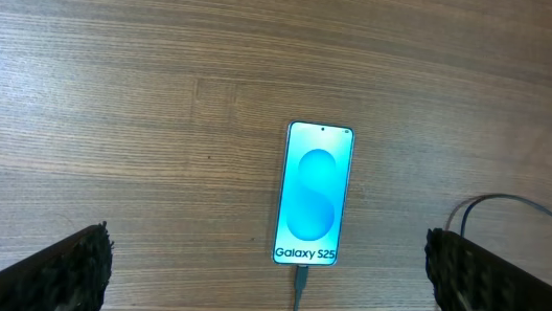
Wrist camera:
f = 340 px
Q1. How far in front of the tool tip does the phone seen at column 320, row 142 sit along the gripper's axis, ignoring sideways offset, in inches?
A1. 9.1 inches

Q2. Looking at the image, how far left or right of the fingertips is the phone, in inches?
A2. Right 1.8 inches

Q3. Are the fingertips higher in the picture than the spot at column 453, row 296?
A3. Yes

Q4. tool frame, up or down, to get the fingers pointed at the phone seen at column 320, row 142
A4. Down

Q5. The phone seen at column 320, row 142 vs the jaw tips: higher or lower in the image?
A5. Higher

